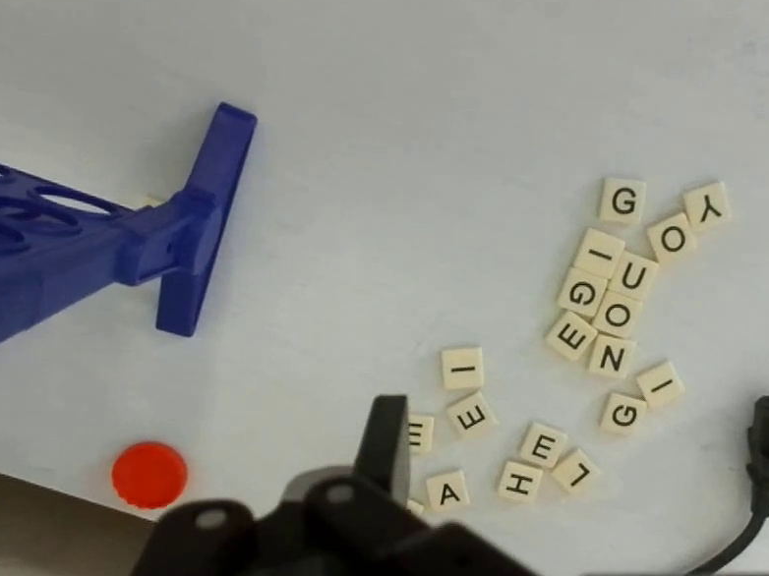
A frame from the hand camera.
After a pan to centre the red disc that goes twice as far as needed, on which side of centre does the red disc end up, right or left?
right
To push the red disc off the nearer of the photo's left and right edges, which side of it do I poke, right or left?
right
